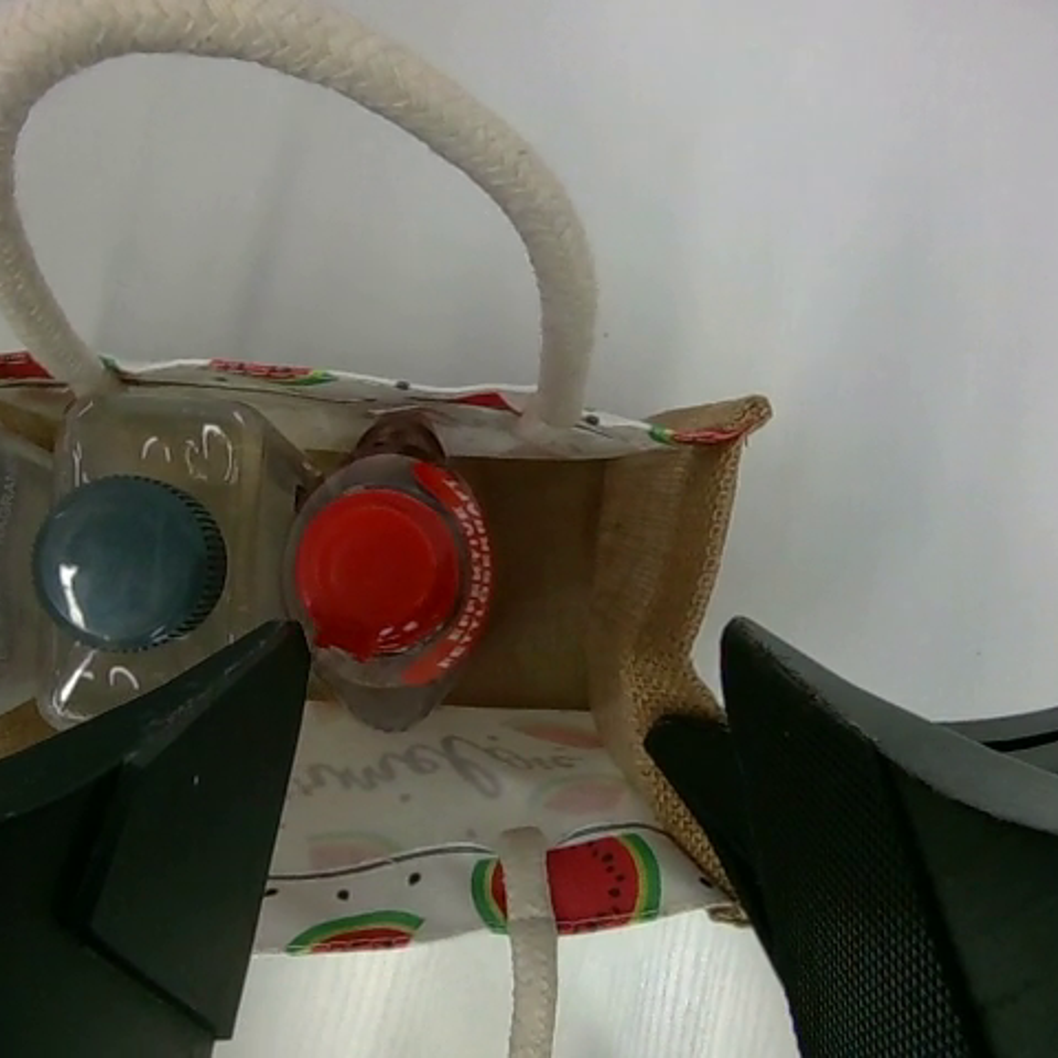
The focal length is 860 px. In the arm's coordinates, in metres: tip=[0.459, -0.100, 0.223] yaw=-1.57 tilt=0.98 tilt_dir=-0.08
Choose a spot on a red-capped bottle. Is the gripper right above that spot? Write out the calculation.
Red-capped bottle: pixel (389, 563)
Spot straight below the gripper: (488, 637)
Error right in the picture: about -0.020 m
Error up in the picture: about 0.013 m
Picture right, in the arm's axes = (cos(yaw), sin(yaw)) = (cos(-1.57), sin(-1.57)) = (0.001, -1.000)
Picture up, in the arm's axes = (-sin(yaw), cos(yaw)) = (1.000, 0.001)
Move = error right * picture right + error up * picture up = -0.020 * (0.001, -1.000) + 0.013 * (1.000, 0.001) = (0.013, 0.020) m
Goal = tip + move = (0.459, -0.100) + (0.013, 0.020) = (0.472, -0.080) m
Length of the move = sqrt(0.013^2 + 0.020^2) = 0.024 m
Lined up (within 0.02 m)? 0.024 >= 0.02, so no
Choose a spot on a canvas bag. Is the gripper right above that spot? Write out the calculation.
Canvas bag: pixel (536, 728)
Spot straight below the gripper: (488, 637)
Error right in the picture: about 0.026 m
Error up in the picture: about -0.034 m
Picture right, in the arm's axes = (cos(yaw), sin(yaw)) = (cos(-1.57), sin(-1.57)) = (0.001, -1.000)
Picture up, in the arm's axes = (-sin(yaw), cos(yaw)) = (1.000, 0.001)
Move = error right * picture right + error up * picture up = 0.026 * (0.001, -1.000) + (-0.034) * (1.000, 0.001) = (-0.034, -0.026) m
Goal = tip + move = (0.459, -0.100) + (-0.034, -0.026) = (0.425, -0.126) m
Length of the move = sqrt((-0.034)^2 + (-0.026)^2) = 0.043 m
Lined up (within 0.02 m)? 0.043 >= 0.02, so no
